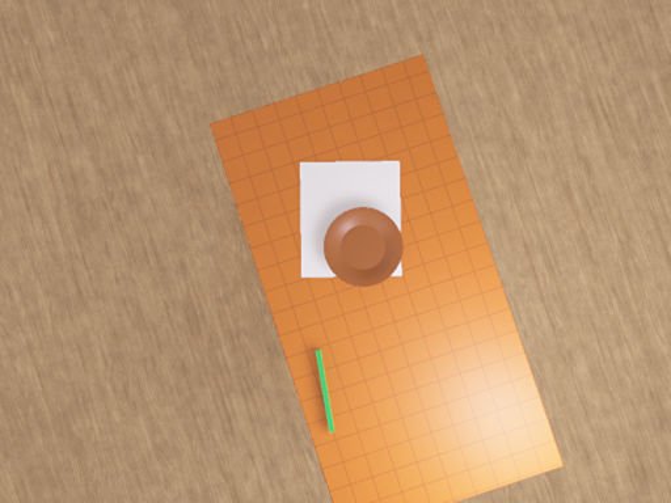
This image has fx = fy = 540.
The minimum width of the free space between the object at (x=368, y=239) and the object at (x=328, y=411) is 157 millimeters.
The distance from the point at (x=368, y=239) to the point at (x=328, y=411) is 389 millimeters.
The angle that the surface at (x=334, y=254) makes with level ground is 24°.
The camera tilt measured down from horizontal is 88°.
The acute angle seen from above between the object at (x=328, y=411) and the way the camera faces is 11°.
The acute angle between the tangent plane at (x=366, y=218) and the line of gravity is 66°.
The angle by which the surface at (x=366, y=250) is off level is 0°.
